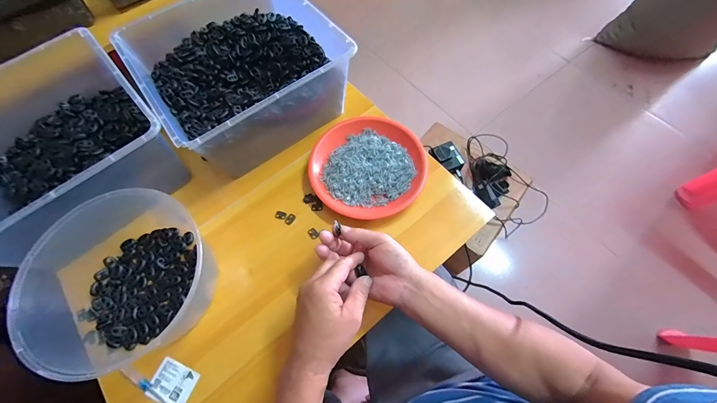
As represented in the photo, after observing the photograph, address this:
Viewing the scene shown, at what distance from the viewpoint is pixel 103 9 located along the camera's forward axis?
823mm

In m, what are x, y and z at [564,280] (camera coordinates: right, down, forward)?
(0.646, 0.247, 0.945)

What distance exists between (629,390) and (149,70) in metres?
0.802

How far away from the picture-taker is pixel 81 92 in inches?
21.90

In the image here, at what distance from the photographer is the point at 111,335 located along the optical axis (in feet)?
1.389

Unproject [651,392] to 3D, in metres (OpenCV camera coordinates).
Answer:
(0.245, 0.159, 0.252)

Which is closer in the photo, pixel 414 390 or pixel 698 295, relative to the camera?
pixel 414 390

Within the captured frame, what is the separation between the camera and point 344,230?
0.399 m

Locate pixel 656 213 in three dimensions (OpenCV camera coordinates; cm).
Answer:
(102.2, 4.2, 103.3)

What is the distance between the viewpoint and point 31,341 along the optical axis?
0.351 m

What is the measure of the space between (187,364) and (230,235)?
0.187 meters

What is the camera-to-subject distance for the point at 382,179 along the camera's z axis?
503 mm

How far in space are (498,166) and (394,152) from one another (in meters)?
0.401

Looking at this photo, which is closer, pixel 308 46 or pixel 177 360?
pixel 177 360

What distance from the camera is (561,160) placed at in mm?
1239

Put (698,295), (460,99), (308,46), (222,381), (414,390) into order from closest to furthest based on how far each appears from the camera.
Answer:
(222,381), (414,390), (308,46), (698,295), (460,99)

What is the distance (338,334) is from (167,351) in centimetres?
27.2

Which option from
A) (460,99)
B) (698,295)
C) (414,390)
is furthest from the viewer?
(460,99)

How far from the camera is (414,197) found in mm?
483

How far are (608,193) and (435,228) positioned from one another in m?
1.017

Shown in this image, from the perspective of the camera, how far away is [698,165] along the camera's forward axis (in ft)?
3.611

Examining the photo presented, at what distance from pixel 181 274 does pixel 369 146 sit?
359 mm
